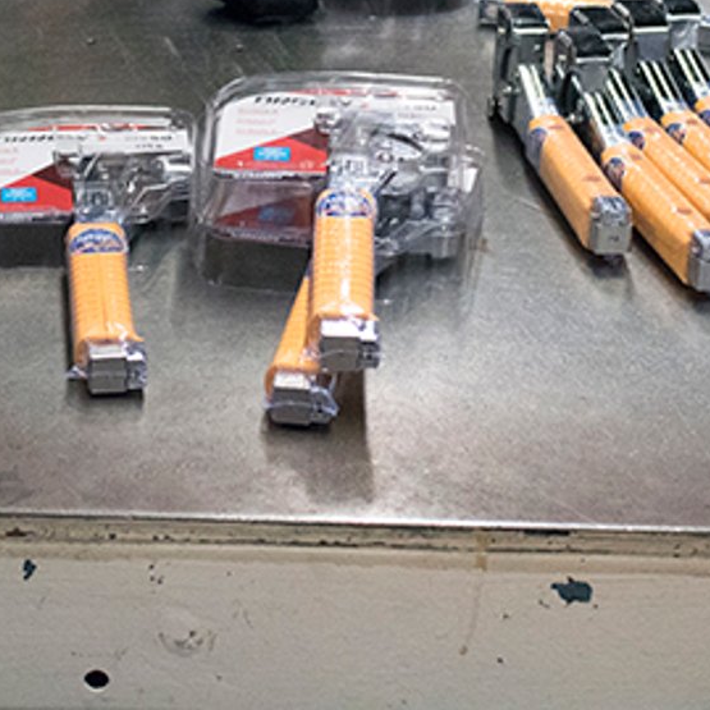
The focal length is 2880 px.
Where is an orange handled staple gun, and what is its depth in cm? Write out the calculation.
Pixel: (553, 136)
Edge pixels: (498, 13), (609, 256)
Size in the image = √((609 - 498)² + (256 - 13)²) = 267 px
Real size ≈ 20.5 cm
Depth = focal length × real size / size in the image = 2880 × 20.5 / 267 = 221.1 cm
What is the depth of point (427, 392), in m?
1.939
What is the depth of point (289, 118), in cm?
213.3
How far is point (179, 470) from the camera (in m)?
1.850
